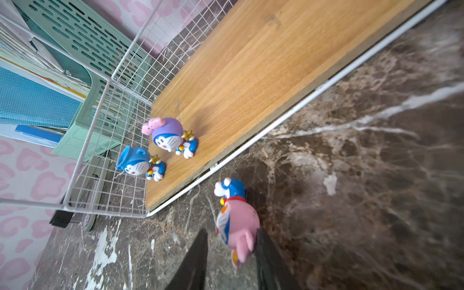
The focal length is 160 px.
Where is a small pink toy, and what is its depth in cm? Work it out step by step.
Position in the image: (237, 221)
Endpoints: (217, 182), (251, 253)
Apparent span = sqrt((251 - 217)^2 + (253 - 182)^2) = 79 px
True span ≈ 5.0 cm
Depth = focal length * true span / apparent span = 160 * 5.0 / 79 = 10.1 cm
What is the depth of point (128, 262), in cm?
20.2
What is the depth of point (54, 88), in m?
0.356
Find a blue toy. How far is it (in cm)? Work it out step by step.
Position in the image: (136, 162)
Endpoints: (138, 175), (146, 150)
Apparent span = sqrt((146 - 138)^2 + (175 - 150)^2) = 26 px
True span ≈ 2.7 cm
Depth = focal length * true span / apparent span = 160 * 2.7 / 26 = 16.6 cm
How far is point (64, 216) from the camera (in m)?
0.292
